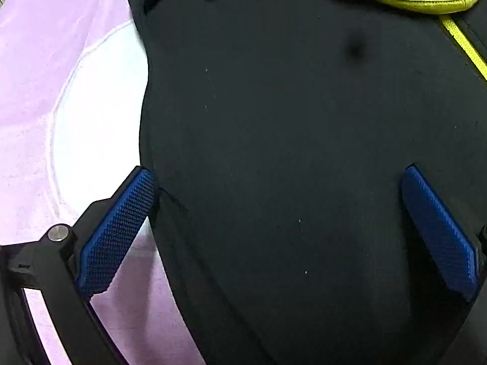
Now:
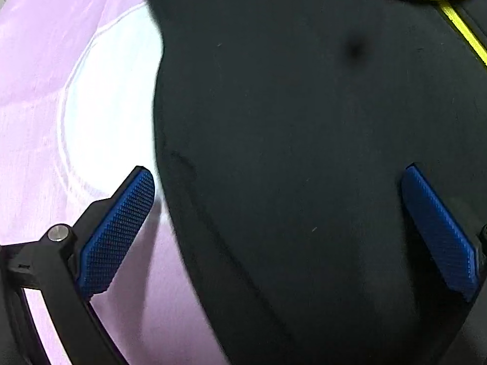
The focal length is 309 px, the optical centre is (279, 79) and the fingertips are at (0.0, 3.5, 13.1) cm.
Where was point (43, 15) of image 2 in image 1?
[32, 31]
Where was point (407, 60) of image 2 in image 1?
[406, 81]
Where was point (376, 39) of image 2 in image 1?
[374, 53]
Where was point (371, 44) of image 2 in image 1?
[369, 58]
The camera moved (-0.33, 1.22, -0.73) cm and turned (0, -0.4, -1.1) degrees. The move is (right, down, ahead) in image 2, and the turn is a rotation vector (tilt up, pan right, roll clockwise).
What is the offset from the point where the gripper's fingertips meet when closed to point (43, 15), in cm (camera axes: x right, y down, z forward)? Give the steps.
Match in image 1: (32, 31)
Lens distortion: too large to triangulate
Depth by eye ≈ 22.7 cm
Right of the camera ≈ -22.8 cm
Down from the camera ≈ -6.2 cm
From the fingertips = (right, down, depth) − fingertips = (-22.8, -6.2, 22.7) − (0.0, 3.5, 13.1) = (-22.8, -9.7, 9.6) cm
Between the fingers? no
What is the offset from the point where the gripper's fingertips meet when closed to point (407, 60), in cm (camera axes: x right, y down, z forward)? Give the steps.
Match in image 1: (406, 81)
Lens distortion: too large to triangulate
Depth by eye ≈ 15.1 cm
Right of the camera ≈ 6.7 cm
Down from the camera ≈ -1.0 cm
From the fingertips = (right, down, depth) − fingertips = (6.7, -1.0, 15.1) − (0.0, 3.5, 13.1) = (6.7, -4.5, 2.0) cm
Between the fingers? no
